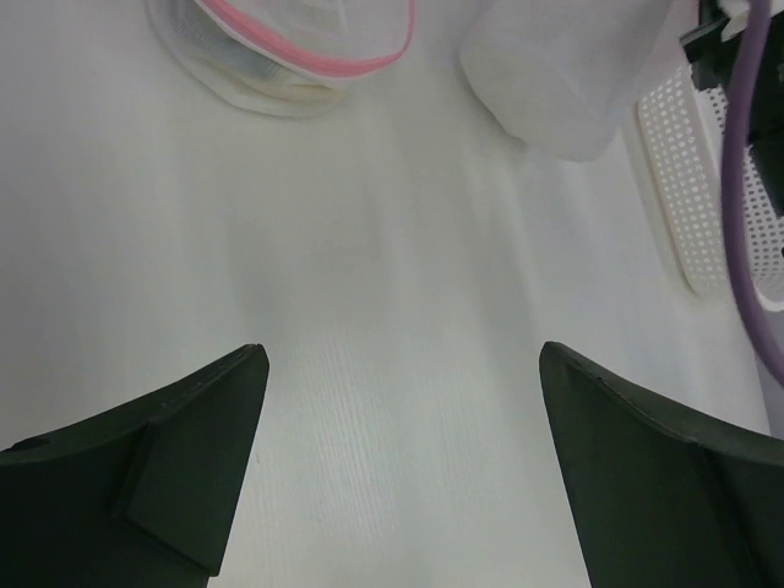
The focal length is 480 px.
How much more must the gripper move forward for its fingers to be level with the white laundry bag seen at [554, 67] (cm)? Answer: 29.3 cm
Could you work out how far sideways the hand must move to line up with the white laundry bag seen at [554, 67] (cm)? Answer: 11.8 cm to the right
